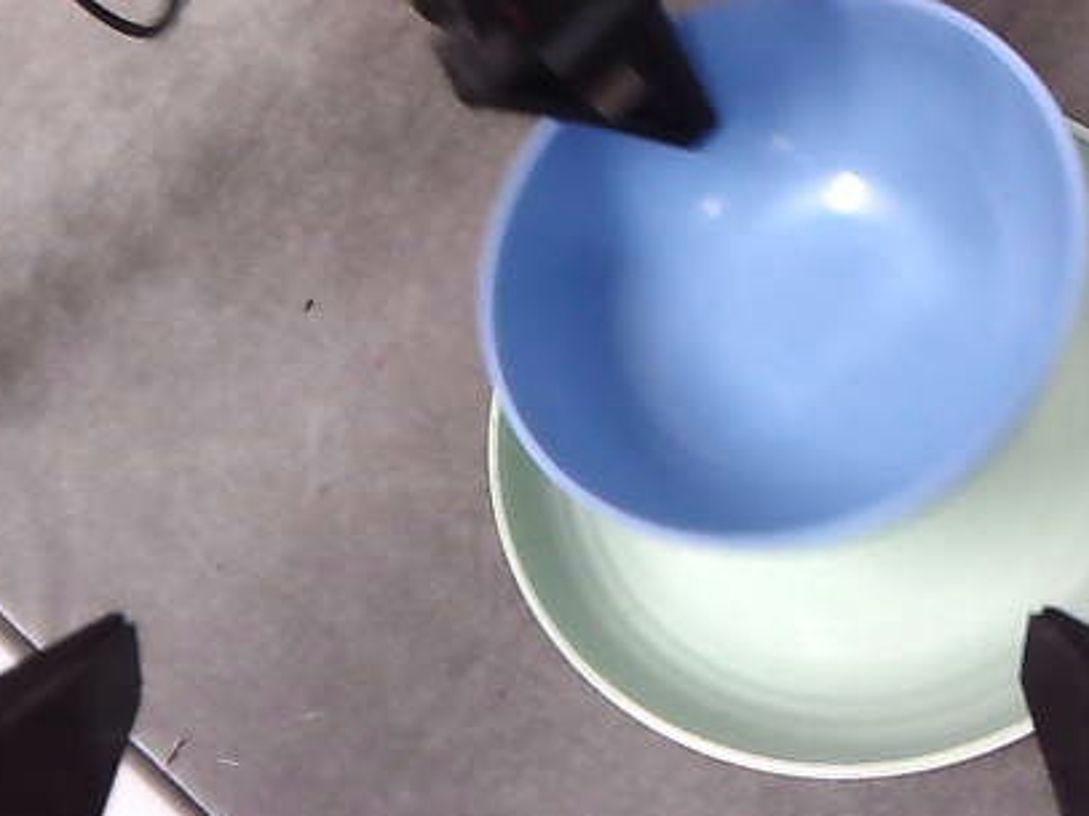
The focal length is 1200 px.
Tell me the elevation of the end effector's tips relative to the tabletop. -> 20.8 cm
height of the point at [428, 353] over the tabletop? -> 0.0 cm
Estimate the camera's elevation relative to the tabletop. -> 32.4 cm
